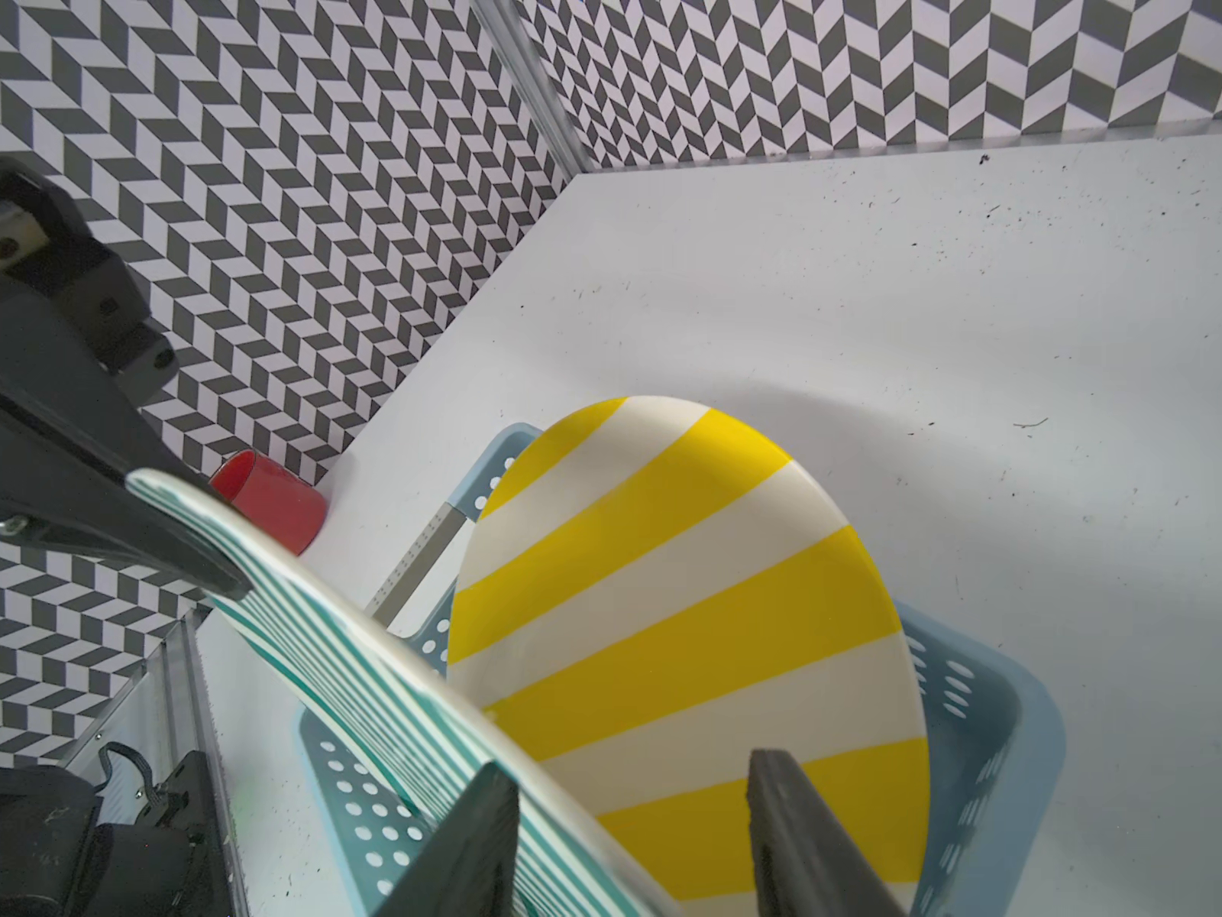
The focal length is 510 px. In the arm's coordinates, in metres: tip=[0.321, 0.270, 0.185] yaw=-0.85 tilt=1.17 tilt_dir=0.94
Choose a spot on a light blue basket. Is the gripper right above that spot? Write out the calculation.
Light blue basket: at (994, 724)
Going straight down, the gripper lands at: (768, 835)
Gap right in the picture ~ 0.094 m
Gap up in the picture ~ 0.031 m
Picture right, in the arm's axes = (cos(yaw), sin(yaw)) = (cos(-0.85), sin(-0.85)) = (0.660, -0.751)
Picture up, in the arm's axes = (-sin(yaw), cos(yaw)) = (0.751, 0.660)
Move = gap right * picture right + gap up * picture up = 0.094 * (0.660, -0.751) + 0.031 * (0.751, 0.660) = (0.085, -0.050) m
New position = tip + move = (0.321, 0.270) + (0.085, -0.050) = (0.406, 0.220) m
Distance to move = sqrt(0.085**2 + (-0.050)**2) = 0.099 m
Lined up (within 0.02 m)? 0.099 >= 0.02, so no
